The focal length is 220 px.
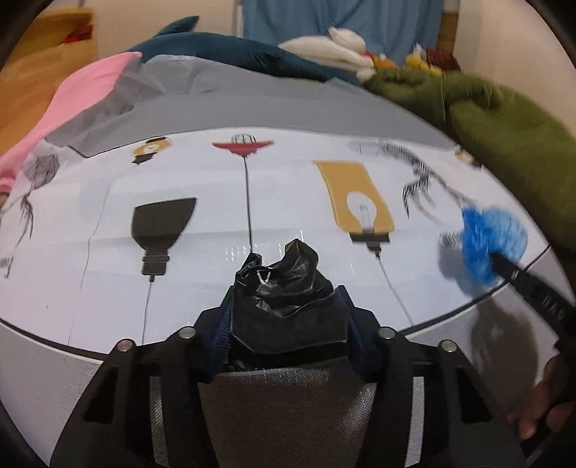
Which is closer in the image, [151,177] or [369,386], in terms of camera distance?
[369,386]

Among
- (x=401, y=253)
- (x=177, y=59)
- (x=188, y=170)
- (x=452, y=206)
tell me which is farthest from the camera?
(x=177, y=59)

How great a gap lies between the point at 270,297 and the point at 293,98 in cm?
52.4

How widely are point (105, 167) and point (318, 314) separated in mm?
307

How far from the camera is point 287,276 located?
11.3 cm

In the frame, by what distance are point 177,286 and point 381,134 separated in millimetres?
413

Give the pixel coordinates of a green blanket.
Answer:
(504,119)

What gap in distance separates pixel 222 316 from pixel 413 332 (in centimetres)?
11.9

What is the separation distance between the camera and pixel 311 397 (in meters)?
0.090

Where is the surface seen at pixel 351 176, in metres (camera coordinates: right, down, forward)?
(0.063, -0.058, 0.210)

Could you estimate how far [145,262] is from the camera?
0.126 meters

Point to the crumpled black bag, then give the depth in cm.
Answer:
[284, 284], 11.0 cm

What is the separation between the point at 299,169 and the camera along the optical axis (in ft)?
0.669

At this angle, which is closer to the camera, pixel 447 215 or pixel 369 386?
pixel 369 386

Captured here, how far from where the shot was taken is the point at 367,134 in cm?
34.9

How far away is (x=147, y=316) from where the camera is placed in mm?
104

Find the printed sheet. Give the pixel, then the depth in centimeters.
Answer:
[252, 187], 17.5 centimeters

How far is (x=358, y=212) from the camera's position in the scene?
0.586ft

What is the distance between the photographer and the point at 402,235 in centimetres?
17.7

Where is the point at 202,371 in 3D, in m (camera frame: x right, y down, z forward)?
(-0.029, 0.046, 0.061)
